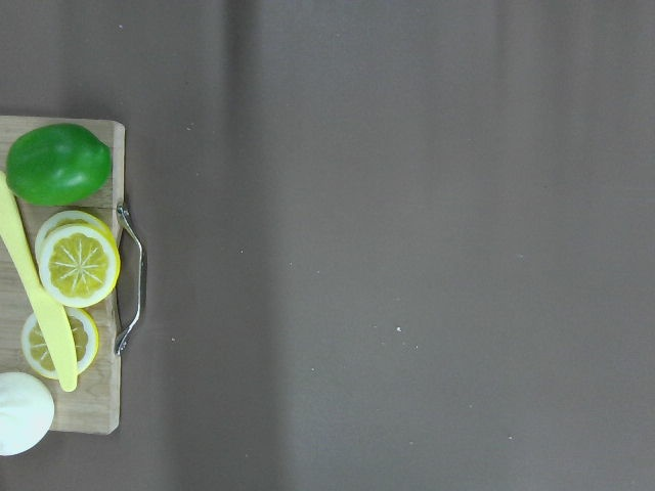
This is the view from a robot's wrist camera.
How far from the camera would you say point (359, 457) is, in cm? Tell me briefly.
Around 37 cm.

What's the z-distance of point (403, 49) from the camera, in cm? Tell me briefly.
Depth: 35 cm.

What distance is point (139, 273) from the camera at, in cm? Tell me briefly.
Somewhere near 37 cm.

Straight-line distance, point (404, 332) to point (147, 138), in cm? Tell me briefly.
Approximately 25 cm.

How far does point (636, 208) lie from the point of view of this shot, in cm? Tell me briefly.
The depth is 35 cm.

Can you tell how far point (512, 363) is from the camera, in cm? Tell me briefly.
Close to 36 cm.

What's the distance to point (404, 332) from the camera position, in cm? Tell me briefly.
It's 37 cm away.

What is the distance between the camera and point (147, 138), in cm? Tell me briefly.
That's 36 cm.

